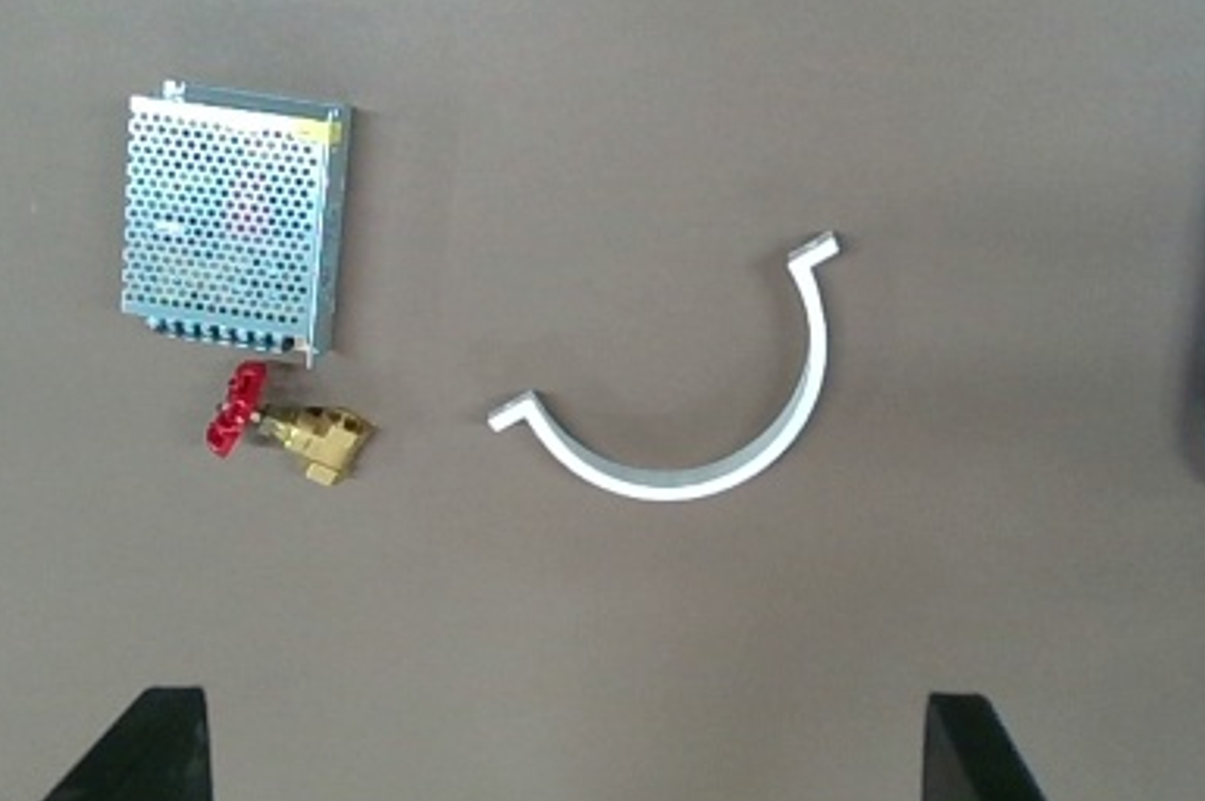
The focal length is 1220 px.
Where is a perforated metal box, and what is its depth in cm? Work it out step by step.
Pixel: (233, 176)
Opposite edges: (220, 341), (241, 91)
Apparent size = √((241 - 220)² + (341 - 91)²) = 251 px
Real size ≈ 12.4 cm
Distance from the camera = focal length · real size / apparent size = 1220 · 12.4 / 251 = 60.3 cm
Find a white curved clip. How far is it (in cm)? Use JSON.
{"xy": [727, 474], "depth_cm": 62.2}
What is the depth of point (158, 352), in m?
0.646
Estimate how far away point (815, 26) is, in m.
0.596
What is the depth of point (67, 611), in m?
0.679
